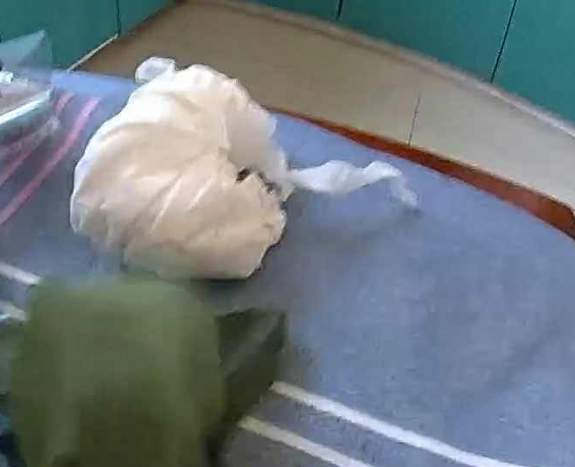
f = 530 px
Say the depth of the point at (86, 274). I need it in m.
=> 0.157 metres
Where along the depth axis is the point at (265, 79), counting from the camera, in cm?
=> 115.4 centimetres
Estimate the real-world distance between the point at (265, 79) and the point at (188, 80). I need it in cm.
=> 104.1 centimetres
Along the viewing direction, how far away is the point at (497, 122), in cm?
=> 125.1 centimetres
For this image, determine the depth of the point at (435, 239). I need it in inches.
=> 7.1 inches
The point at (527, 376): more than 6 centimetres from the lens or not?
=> yes
